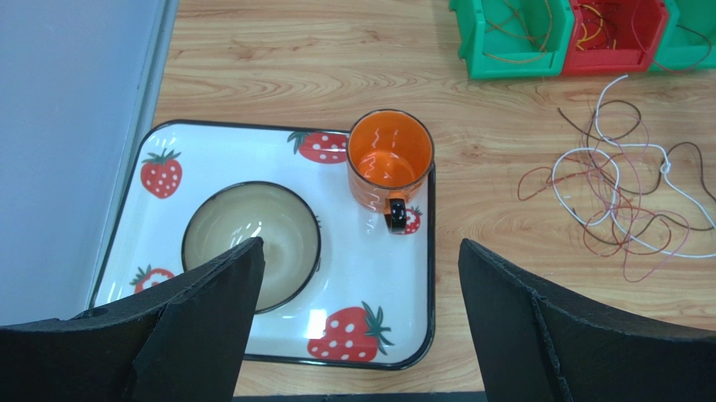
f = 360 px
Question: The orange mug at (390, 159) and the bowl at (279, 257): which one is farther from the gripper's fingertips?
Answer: The orange mug.

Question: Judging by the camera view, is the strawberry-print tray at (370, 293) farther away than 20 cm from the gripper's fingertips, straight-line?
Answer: Yes.

